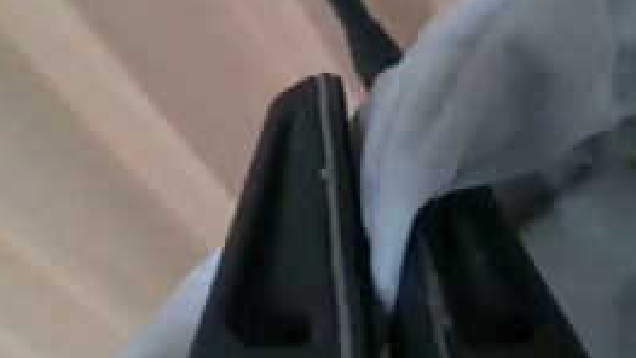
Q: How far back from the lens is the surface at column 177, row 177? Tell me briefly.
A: Roughly 85.3cm from the viewpoint.
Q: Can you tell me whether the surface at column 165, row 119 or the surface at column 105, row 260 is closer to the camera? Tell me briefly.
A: Pretty sure it's the surface at column 165, row 119.
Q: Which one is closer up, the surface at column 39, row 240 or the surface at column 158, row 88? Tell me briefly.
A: I'd say the surface at column 158, row 88.
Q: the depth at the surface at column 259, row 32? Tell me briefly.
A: Its depth is about 75.7cm.
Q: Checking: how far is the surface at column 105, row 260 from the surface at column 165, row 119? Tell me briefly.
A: Just about 27.1cm.
